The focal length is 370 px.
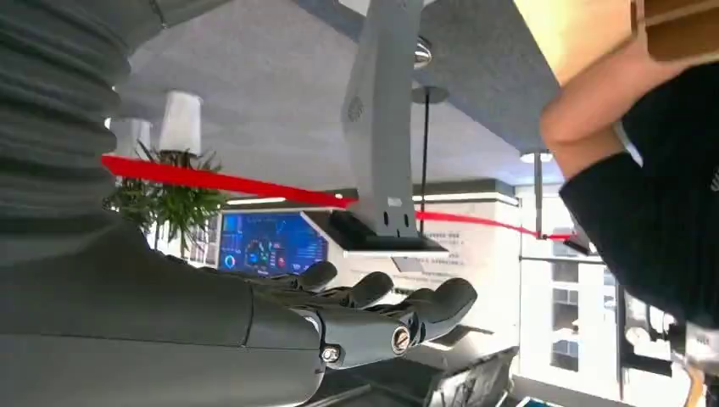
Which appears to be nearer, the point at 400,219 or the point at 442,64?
the point at 400,219

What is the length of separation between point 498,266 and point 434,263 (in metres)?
0.884

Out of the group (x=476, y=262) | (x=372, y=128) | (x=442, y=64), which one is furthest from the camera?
(x=476, y=262)

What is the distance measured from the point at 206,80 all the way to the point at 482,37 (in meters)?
1.723

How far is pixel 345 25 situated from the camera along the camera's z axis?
5.528 ft

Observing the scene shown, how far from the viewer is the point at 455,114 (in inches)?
110.50

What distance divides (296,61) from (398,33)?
894mm

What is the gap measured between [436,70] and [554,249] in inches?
161.67

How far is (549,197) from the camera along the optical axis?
202.29 inches

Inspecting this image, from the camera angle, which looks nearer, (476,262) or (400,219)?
(400,219)

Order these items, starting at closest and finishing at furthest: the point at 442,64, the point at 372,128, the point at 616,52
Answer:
1. the point at 616,52
2. the point at 372,128
3. the point at 442,64

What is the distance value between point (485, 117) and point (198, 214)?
223.9 cm

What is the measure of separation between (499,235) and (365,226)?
4.296 m

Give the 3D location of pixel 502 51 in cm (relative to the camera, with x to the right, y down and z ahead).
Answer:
(74.0, -80.4, 189.7)

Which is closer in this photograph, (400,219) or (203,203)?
(400,219)

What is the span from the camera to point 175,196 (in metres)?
2.502

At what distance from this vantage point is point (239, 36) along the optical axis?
1.840 metres

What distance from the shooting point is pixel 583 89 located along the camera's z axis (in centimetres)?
51.0

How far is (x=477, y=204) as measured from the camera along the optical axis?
16.800 ft

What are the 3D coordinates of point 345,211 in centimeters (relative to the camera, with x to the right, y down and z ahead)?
(-5.5, 2.2, 139.8)

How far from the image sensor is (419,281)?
5477mm

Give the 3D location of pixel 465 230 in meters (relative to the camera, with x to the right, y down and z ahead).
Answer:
(1.516, 0.351, 5.254)

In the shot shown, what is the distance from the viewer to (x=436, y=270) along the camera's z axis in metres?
5.370
